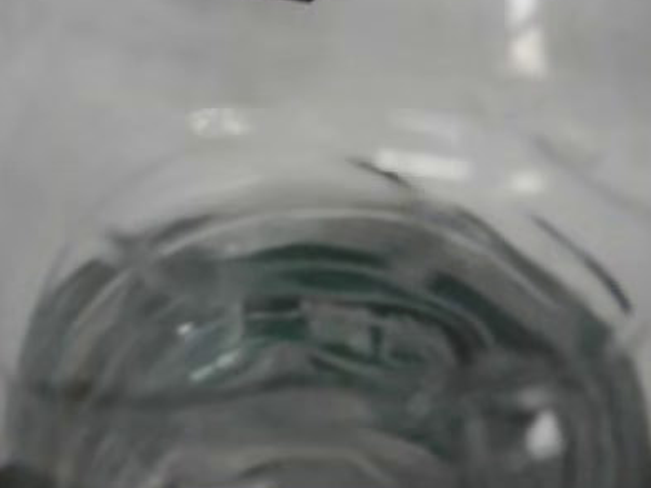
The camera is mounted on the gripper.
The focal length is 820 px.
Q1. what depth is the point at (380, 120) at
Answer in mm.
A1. 316

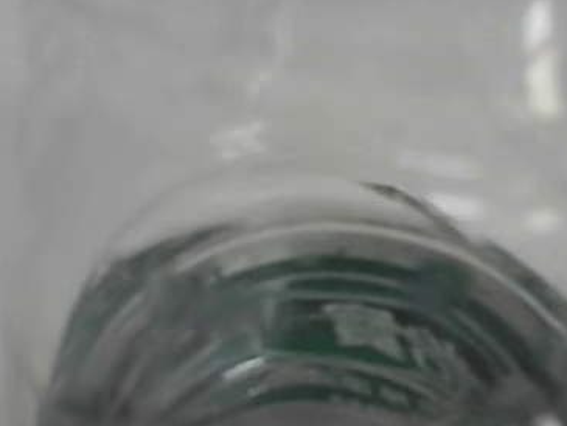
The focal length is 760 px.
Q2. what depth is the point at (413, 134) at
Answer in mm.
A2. 324

